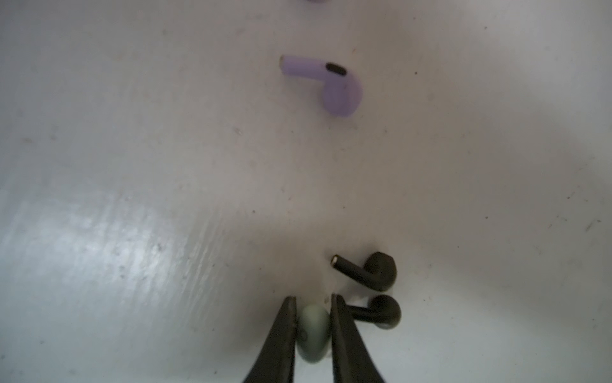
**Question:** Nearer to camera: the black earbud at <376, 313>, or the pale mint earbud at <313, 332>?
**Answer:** pale mint earbud

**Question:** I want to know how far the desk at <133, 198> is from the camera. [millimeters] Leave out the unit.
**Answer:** 70

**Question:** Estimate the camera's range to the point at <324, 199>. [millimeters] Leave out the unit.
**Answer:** 95

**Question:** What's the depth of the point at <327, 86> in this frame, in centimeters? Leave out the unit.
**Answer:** 8

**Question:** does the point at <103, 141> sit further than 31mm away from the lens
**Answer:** Yes

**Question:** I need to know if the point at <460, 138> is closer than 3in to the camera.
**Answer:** No

